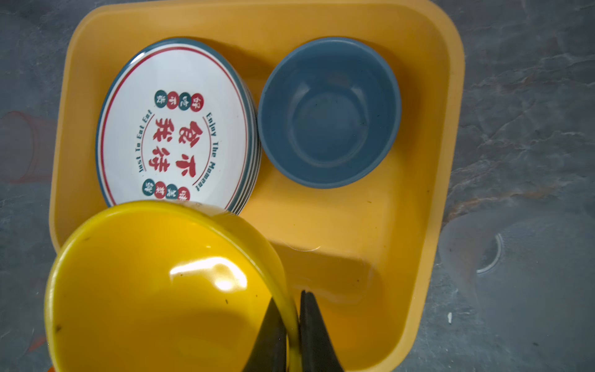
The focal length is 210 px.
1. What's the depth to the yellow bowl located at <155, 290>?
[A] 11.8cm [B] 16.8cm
A
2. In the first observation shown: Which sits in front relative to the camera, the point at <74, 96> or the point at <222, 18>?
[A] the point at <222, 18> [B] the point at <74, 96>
A
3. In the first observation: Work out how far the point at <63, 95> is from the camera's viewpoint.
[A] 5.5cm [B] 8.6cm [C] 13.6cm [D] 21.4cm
D
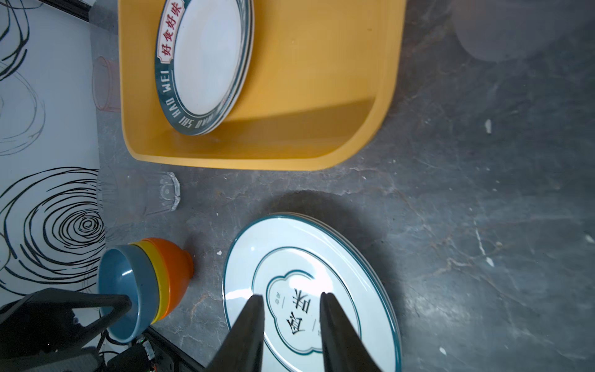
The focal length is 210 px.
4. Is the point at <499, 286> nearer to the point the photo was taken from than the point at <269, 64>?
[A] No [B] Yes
B
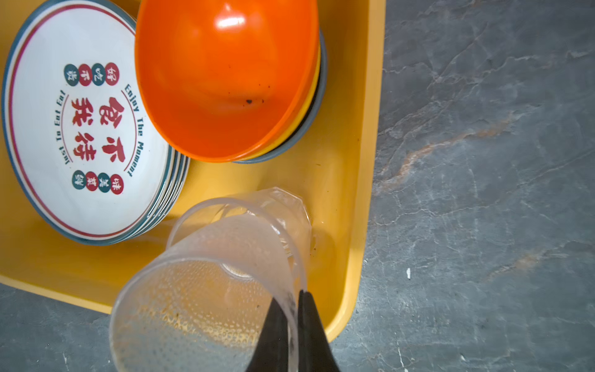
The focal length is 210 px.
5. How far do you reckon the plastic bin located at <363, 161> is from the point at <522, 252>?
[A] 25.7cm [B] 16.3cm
B
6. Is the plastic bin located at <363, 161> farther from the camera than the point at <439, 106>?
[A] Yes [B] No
B
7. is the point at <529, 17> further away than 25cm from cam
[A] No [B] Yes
A
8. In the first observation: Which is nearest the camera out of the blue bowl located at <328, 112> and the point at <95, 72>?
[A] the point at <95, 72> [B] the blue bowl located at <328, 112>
B
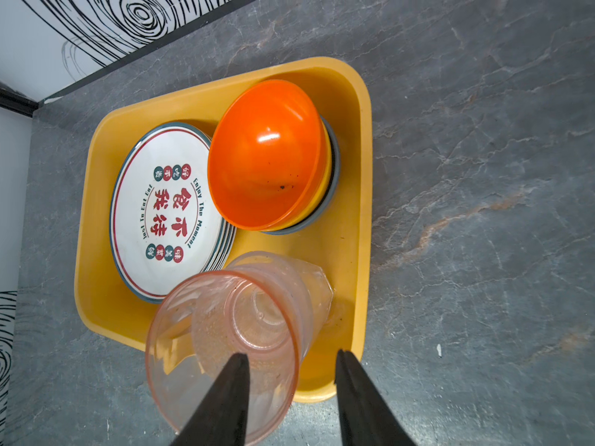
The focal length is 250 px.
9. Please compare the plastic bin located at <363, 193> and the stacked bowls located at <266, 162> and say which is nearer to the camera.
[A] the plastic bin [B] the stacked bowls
A
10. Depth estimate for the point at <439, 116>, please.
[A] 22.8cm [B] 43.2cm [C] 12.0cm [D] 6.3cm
A
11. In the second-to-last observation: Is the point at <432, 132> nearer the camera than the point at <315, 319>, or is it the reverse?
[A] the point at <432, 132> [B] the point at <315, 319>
B
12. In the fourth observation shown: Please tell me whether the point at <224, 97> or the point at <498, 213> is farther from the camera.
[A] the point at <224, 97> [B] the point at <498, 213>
A
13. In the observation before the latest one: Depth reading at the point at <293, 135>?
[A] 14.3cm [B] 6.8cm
A
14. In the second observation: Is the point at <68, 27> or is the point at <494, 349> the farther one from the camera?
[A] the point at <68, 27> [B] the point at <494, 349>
A
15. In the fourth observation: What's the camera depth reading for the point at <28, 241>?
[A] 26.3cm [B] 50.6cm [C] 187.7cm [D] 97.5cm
B
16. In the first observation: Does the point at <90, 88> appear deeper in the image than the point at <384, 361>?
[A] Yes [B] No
A
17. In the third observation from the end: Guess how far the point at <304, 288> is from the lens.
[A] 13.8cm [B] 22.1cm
B
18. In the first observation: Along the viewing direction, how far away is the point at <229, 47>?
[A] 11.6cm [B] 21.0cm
B
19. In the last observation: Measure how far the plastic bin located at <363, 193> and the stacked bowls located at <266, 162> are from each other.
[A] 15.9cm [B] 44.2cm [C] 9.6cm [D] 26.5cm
C
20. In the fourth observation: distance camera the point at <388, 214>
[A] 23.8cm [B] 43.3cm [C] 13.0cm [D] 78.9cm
A
